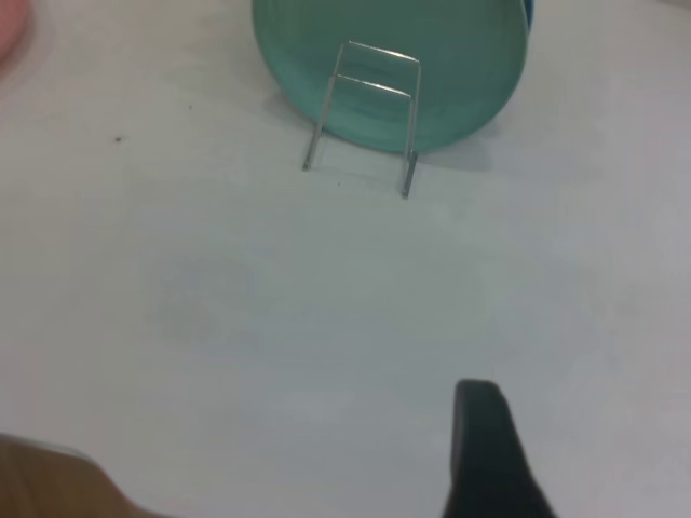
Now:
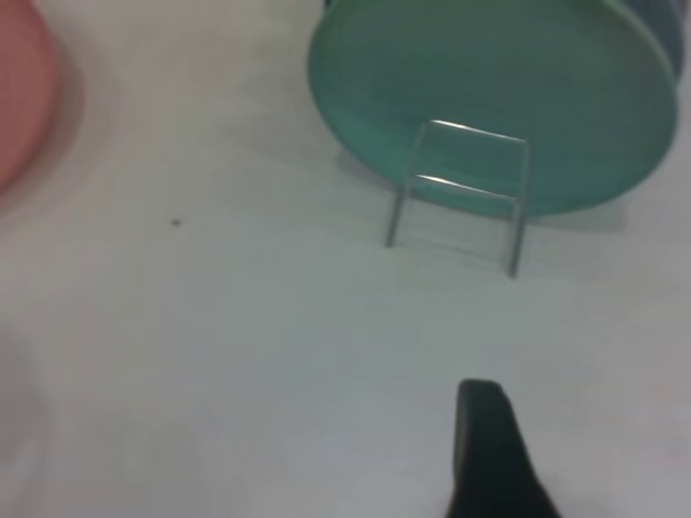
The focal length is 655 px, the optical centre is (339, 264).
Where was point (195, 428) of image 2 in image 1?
[126, 297]
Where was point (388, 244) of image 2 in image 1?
[304, 168]
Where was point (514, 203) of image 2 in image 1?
[408, 141]
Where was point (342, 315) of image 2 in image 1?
[264, 217]
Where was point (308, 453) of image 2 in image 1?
[228, 319]
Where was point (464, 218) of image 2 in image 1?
[368, 155]
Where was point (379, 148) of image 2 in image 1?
[302, 86]
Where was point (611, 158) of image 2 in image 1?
[480, 89]
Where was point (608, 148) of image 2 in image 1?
[478, 80]
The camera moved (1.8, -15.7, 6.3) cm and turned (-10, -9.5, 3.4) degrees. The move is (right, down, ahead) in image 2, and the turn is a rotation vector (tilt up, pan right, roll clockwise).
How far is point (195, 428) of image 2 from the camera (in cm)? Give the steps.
Match in image 1: (126, 297)
Lens distortion: small
Without the rotation = (126, 297) rotated by (10, 9.5, -3.4) degrees = (239, 192)
Parallax in y = 192 − 428 = -236 px
Pixels from centre = 192 − 264 = -72 px
Depth = (focal length × move down − pixels from centre × move ahead) / parallax = (655 × (-15.7) − (-72) × 6.3) / (-236) = (-10283.5 − (-453.6)) / (-236) = -9829.9 / (-236) = 41.7 cm
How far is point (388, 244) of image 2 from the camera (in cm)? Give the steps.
Match in image 1: (304, 168)
Lens distortion: small
Without the rotation = (304, 168) rotated by (10, 9.5, -3.4) degrees = (405, 45)
Parallax in y = 45 − 244 = -199 px
Pixels from centre = 45 − 264 = -219 px
Depth = (focal length × move down − pixels from centre × move ahead) / parallax = (655 × (-15.7) − (-219) × 6.3) / (-199) = (-10283.5 − (-1379.7)) / (-199) = -8903.8 / (-199) = 44.7 cm
